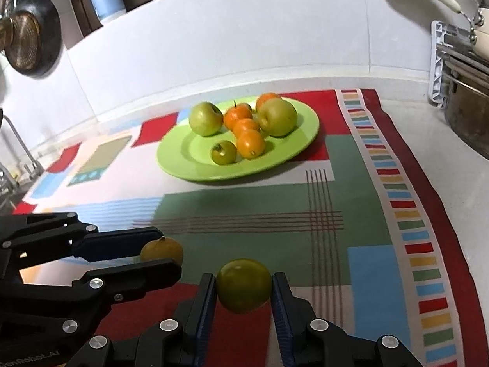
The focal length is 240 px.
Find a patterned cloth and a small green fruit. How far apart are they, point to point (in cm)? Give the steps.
Patterned cloth: at (376, 227), depth: about 17.8 cm
Small green fruit: at (244, 285), depth: about 10.7 cm
Gap in the image plane: about 11.2 cm
Depth gap = 17.8 - 10.7 = 7.1 cm
Total distance = sqrt(gap in the image plane^2 + depth gap^2) = sqrt(11.2^2 + 7.1^2) = 13.3 cm
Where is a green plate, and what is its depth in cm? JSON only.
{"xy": [177, 153], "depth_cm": 30.6}
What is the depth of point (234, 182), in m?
0.257
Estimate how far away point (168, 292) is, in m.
0.179
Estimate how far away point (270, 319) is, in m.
0.150
